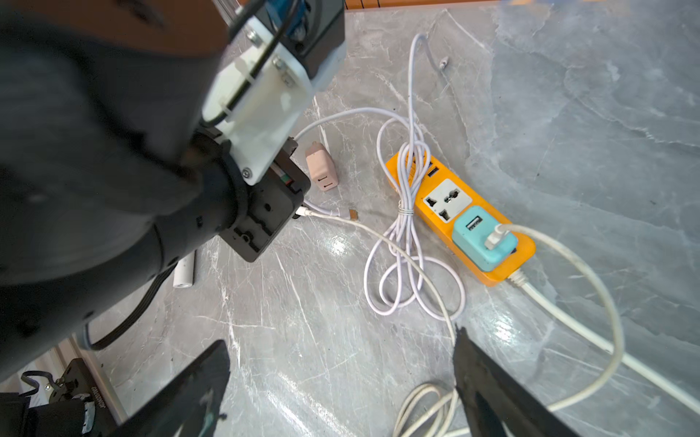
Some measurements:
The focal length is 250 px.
Please determine the vector pointing from the gripper's fingertips to the orange power strip, with components in centimeters along the camera axes (x right, y up, z forward). 9.0, 8.2, 16.6
